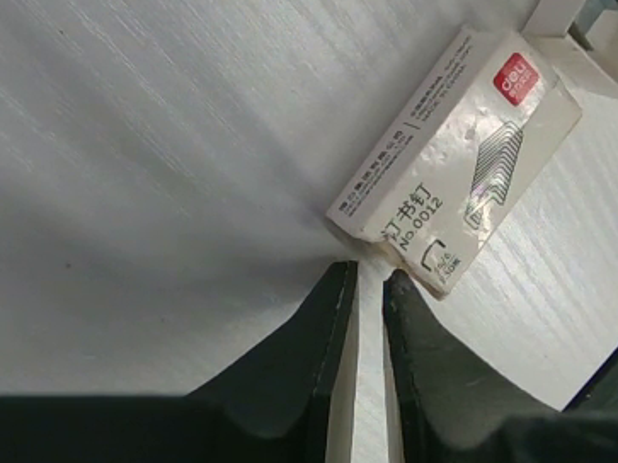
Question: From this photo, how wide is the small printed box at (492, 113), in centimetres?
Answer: 3.2 centimetres

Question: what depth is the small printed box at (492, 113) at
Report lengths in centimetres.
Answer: 13.7 centimetres

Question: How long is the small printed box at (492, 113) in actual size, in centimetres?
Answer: 5.1 centimetres

